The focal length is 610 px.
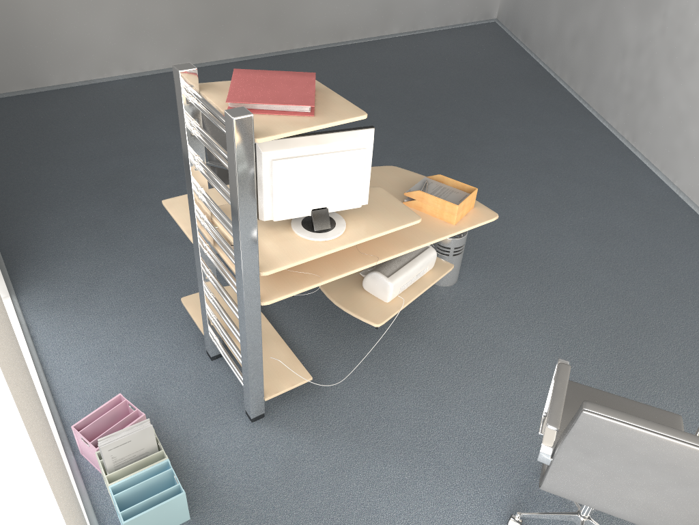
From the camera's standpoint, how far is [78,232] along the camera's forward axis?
4.06m

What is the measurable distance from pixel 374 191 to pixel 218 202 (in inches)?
31.7

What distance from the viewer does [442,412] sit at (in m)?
3.04

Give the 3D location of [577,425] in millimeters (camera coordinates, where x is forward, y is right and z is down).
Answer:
(1824, 686, 491)

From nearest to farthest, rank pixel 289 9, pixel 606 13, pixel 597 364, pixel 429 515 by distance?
pixel 429 515 → pixel 597 364 → pixel 606 13 → pixel 289 9

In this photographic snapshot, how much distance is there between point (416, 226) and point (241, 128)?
127 cm

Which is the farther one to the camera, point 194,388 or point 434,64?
point 434,64

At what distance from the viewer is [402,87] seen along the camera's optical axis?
649 cm

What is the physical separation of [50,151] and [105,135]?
48 cm

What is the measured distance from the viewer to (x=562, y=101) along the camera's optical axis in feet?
21.1

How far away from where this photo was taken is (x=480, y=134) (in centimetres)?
567

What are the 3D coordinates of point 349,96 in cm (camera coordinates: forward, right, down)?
(620, 0, -169)

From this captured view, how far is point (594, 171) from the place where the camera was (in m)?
5.21

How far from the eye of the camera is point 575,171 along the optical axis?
17.0ft

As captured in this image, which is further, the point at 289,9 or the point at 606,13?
the point at 289,9

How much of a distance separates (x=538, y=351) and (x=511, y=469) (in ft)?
2.75

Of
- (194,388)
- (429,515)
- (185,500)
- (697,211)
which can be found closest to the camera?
(185,500)

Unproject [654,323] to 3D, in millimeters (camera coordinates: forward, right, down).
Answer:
(3675, 1854, 371)

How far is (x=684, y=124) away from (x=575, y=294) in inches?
83.6

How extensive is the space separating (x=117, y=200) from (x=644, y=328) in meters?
3.64

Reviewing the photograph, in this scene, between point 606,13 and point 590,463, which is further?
point 606,13

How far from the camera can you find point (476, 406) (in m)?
3.08

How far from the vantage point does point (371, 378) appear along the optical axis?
3188 mm
